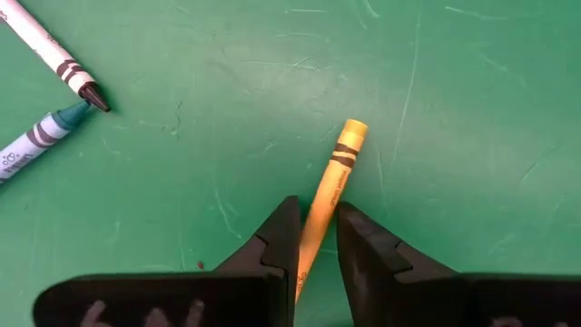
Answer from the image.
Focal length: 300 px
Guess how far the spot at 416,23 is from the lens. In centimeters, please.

The spot at 416,23 sits about 9.8 cm away.

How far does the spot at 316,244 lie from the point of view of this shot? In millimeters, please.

Approximately 97 mm.

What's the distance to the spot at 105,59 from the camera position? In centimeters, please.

It's about 10.4 cm away.

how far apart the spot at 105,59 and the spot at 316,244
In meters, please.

Around 0.098 m, point to point.

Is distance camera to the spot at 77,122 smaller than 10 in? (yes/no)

yes

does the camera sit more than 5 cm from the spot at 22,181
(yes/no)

yes

